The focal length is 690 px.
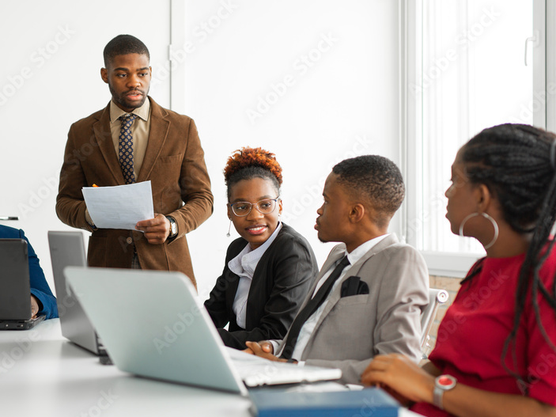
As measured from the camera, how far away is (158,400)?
1.03 m

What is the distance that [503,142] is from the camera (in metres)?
1.28

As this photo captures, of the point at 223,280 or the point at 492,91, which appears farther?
the point at 492,91

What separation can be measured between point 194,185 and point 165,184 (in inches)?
4.6

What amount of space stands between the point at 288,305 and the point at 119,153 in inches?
37.9

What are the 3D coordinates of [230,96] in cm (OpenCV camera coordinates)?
(-27, -63, 388)

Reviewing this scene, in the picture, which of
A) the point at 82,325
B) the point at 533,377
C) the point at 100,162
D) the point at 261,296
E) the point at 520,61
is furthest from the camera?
the point at 520,61

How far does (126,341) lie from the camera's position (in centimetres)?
114

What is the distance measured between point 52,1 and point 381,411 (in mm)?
3190

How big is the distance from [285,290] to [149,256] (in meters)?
0.64

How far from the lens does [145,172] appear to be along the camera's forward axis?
253 centimetres

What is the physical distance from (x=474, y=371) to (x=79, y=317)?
0.81 m

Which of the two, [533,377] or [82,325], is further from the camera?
[82,325]

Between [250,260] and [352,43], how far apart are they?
2.32 metres

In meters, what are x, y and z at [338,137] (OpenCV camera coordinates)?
(0.36, -0.43, 4.14)

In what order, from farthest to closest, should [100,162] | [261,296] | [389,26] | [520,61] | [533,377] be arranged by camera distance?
1. [389,26]
2. [520,61]
3. [100,162]
4. [261,296]
5. [533,377]

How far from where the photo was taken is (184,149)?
262 cm

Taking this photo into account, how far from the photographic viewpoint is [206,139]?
3818 millimetres

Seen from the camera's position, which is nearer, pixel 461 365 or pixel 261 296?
pixel 461 365

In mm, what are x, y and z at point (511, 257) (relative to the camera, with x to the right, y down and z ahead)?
(429, 90, 1295)

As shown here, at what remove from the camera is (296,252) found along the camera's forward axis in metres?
2.10

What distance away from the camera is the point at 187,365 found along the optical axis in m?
1.07

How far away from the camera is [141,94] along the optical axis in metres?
2.53
